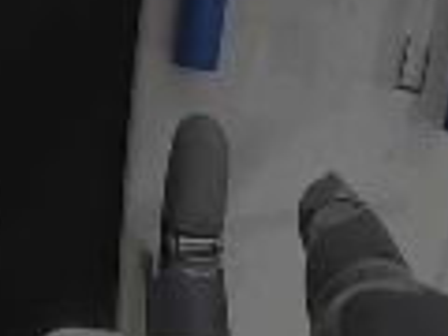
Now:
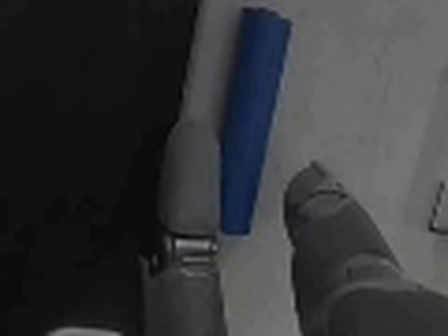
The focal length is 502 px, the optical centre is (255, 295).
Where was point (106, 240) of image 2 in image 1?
[82, 85]
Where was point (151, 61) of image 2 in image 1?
out of view
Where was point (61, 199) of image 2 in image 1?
[38, 45]
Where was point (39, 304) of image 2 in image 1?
[21, 148]
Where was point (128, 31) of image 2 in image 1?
out of view
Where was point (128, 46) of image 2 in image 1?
out of view
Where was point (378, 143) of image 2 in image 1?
out of view
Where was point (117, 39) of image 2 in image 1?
out of view
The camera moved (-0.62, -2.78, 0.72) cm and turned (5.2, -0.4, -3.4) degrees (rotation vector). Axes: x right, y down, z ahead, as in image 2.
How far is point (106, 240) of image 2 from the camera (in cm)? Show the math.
Same point in image 1: (82, 85)
Lens distortion: too large to triangulate
Depth ≈ 13.6 cm
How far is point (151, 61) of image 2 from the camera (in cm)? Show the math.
Same point in image 1: out of view, so can't triangulate
Depth ≈ 12.5 cm
